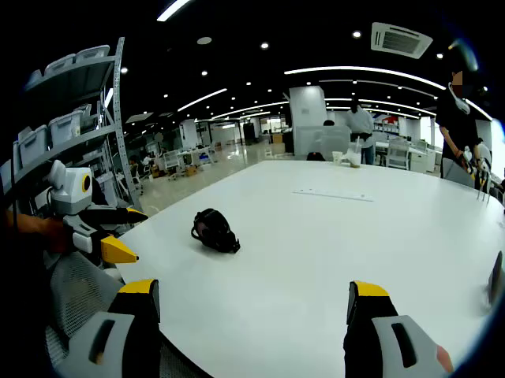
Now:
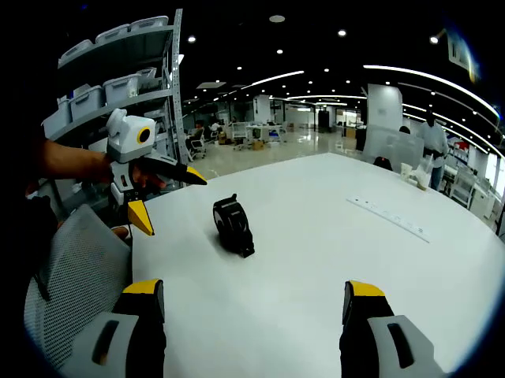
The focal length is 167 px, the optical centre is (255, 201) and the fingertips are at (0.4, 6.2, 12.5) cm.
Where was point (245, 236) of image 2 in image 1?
[230, 236]
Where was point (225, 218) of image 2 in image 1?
[210, 225]
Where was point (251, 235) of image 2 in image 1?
[234, 235]
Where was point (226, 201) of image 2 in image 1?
[206, 211]
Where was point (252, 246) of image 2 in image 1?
[237, 242]
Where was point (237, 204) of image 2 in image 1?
[216, 211]
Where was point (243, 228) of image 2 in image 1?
[227, 230]
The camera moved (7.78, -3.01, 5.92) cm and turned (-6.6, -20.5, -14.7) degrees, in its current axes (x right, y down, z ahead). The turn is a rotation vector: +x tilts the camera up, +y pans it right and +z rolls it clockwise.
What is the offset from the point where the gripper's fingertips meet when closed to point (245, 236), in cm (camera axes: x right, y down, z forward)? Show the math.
Same point in image 1: (230, 236)
Lens distortion: small
Without the rotation = (230, 236) rotated by (6.6, 20.5, 14.7) degrees = (284, 217)
Disparity in x = 284 - 245 = 39 px
Pixels from centre = 284 - 255 = 29 px
Depth = (focal length * move right - pixels from centre * move ahead) / disparity = (167 * 7.78 - 29 * 5.92) / 39 = (1299.26 - 171.68) / 39 = 1127.58 / 39 = 28.9 cm
Right of the camera ~ -1.7 cm
Down from the camera ~ 6.3 cm
From the fingertips = (right, down, depth) - fingertips = (-1.7, 6.3, 28.9) - (0.4, 6.2, 12.5) = (-2.1, 0.1, 16.4) cm
Between the fingers? no
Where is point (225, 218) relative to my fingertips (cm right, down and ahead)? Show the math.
Same point in image 1: (210, 225)
Lens distortion: small
Without the rotation = (210, 225) rotated by (6.6, 20.5, 14.7) degrees = (268, 201)
Disparity in x = 268 - 225 = 43 px
Pixels from centre = 268 - 255 = 13 px
Depth = (focal length * move right - pixels from centre * move ahead) / disparity = (167 * 7.78 - 13 * 5.92) / 43 = (1299.26 - 76.96) / 43 = 1222.3 / 43 = 28.4 cm
Right of the camera = (x - centre x) * depth / focal length = (225 - 255) * 28.4 / 167 = -5.1 cm
Down from the camera = (y - centre y) * depth / focal length = (218 - 201) * 28.4 / 167 = 2.9 cm
From the fingertips = (right, down, depth) - fingertips = (-5.1, 2.9, 28.4) - (0.4, 6.2, 12.5) = (-5.5, -3.3, 15.9) cm
Between the fingers? no
